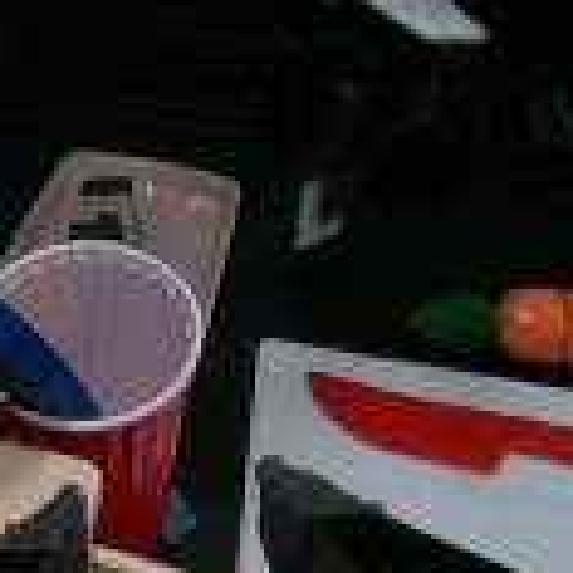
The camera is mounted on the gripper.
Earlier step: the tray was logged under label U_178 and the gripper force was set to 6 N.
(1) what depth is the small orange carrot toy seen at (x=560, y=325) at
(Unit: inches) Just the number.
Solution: 19
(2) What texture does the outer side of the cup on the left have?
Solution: Vertical ridges
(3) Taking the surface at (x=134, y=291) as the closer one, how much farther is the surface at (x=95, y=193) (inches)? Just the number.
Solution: 9
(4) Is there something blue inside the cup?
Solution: Yes, there is.
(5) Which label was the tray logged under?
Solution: U_178
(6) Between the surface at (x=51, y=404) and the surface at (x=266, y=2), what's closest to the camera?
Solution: surface at (x=51, y=404)
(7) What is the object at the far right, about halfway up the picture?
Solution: It is a toy carrot with a green top.
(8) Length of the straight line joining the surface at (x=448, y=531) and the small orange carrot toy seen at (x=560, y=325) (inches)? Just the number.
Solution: 5
